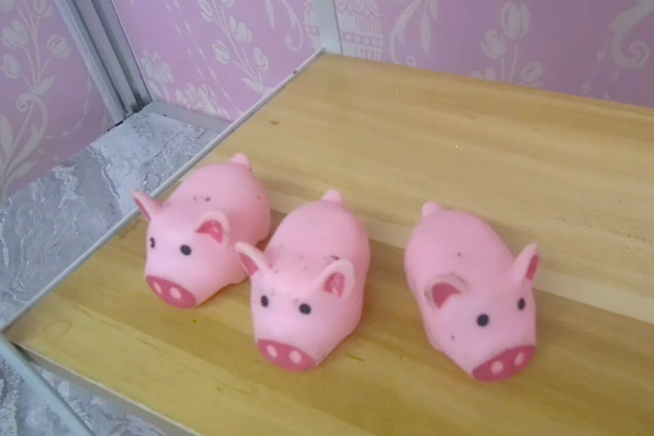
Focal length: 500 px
Operator: how wide would u say the toy pig seen at (309, 270) is
A rough figure will do.
Robot: 4 cm
Operator: Find the distance between the toy pig seen at (309, 270) and the camera.
(a) 8 cm
(b) 21 cm
(c) 13 cm
Robot: c
